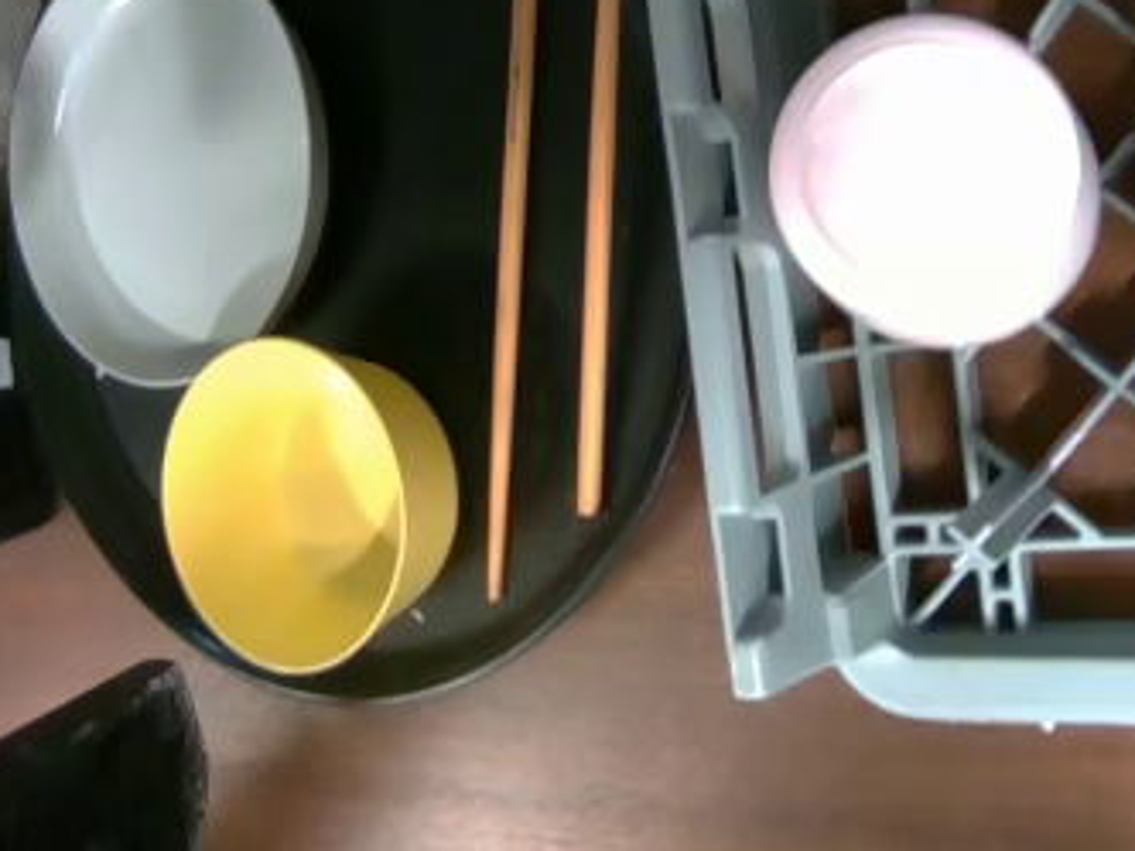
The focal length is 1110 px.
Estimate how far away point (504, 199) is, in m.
0.40
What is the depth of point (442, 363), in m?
0.42
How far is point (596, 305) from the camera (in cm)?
37.6
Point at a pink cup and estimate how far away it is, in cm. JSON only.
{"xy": [935, 155], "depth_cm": 20.6}
